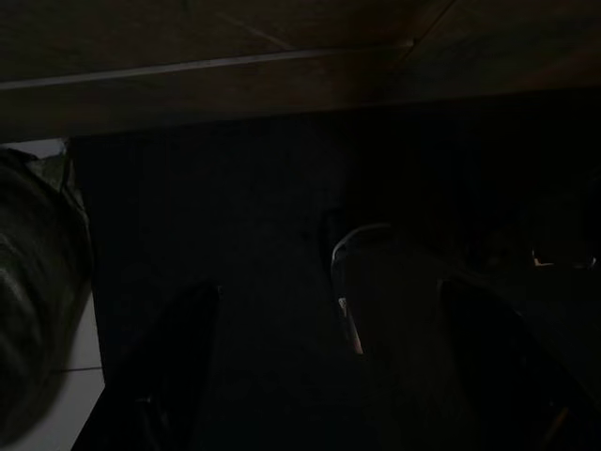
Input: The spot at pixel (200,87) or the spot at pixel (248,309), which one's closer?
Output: The nearer one is the spot at pixel (200,87).
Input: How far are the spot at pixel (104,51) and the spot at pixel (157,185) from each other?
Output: It comes to 44.4cm.
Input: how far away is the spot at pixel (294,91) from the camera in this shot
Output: Maybe 40.3cm.
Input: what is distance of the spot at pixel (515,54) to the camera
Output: I'd estimate 33.3cm.
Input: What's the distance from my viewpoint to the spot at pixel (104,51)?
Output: It's roughly 24.9cm from the lens.
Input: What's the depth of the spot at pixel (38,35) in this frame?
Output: Somewhere near 22.0cm.
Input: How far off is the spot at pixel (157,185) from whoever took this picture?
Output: Its depth is about 67.2cm.
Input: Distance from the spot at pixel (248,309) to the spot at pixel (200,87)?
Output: My estimate is 43.6cm.
